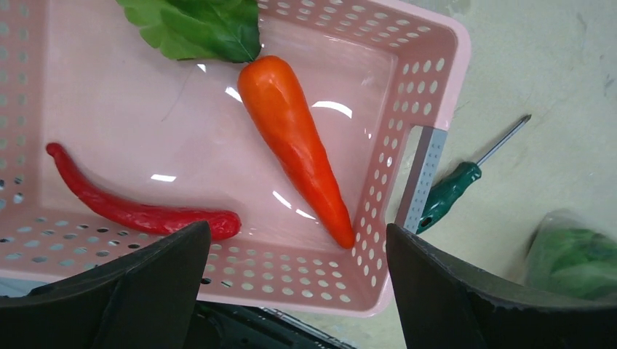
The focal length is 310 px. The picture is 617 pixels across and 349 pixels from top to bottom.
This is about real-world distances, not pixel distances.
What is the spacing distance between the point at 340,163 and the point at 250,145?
0.266ft

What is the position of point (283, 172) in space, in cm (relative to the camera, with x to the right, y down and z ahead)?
(-2.6, -0.3, 27.8)

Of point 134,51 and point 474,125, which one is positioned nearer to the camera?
point 134,51

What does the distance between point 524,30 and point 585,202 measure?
0.200 m

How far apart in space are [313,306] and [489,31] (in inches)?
10.92

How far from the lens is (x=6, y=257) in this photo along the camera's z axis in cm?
19.9

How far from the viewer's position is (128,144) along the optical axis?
0.837 feet

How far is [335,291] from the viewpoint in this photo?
245mm

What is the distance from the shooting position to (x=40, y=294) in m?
0.067

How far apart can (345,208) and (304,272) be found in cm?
6.3

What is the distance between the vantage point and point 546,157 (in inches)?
12.48

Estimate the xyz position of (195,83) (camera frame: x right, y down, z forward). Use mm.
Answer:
(-94, -74, 251)

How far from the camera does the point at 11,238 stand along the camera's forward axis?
214mm

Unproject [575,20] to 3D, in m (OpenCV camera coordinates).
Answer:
(0.242, -0.143, 0.287)

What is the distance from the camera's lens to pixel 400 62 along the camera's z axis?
10.30 inches

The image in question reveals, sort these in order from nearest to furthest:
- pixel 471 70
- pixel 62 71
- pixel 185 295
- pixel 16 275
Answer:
pixel 185 295
pixel 16 275
pixel 62 71
pixel 471 70

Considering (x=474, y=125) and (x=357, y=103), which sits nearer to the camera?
(x=357, y=103)

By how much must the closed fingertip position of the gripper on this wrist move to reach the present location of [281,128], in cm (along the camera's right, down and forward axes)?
(-1.5, -5.9, 7.9)

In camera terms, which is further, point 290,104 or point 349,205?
point 349,205

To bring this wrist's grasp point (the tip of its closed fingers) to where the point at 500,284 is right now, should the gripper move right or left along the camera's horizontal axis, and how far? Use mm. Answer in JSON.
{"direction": "right", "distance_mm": 55}

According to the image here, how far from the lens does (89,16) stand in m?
0.230

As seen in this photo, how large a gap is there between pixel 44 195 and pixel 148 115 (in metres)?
0.110

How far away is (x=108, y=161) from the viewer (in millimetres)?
256

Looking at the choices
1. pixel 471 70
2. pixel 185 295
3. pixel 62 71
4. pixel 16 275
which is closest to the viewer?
pixel 185 295

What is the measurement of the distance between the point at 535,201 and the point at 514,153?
6.3 cm

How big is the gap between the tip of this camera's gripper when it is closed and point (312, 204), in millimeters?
109

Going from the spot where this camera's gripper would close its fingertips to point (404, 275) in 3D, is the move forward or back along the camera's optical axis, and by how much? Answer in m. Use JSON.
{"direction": "back", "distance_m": 0.032}
